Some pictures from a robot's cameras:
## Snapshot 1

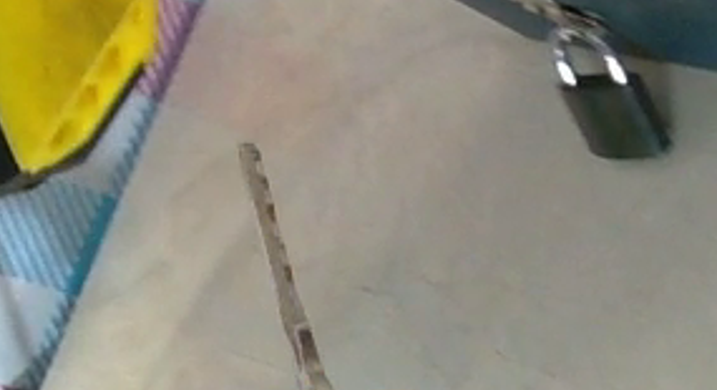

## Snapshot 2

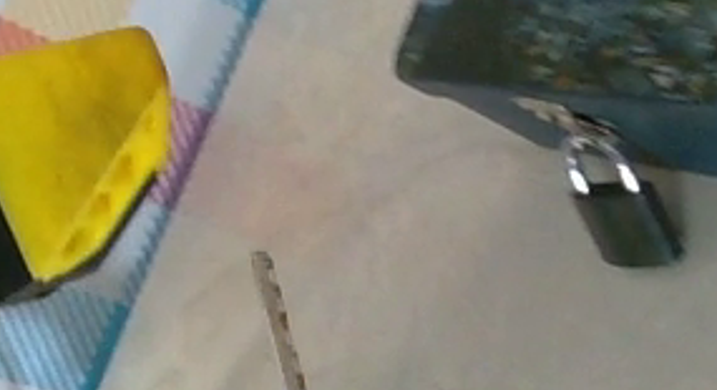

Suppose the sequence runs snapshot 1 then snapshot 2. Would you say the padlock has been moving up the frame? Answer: No.
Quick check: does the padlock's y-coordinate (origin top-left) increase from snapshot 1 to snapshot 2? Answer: Yes.
